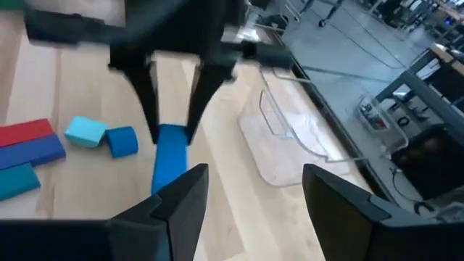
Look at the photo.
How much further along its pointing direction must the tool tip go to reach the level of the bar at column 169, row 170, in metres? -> 0.054
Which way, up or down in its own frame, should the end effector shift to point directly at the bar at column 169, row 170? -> down
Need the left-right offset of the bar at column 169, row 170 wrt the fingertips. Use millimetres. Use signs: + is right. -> -58
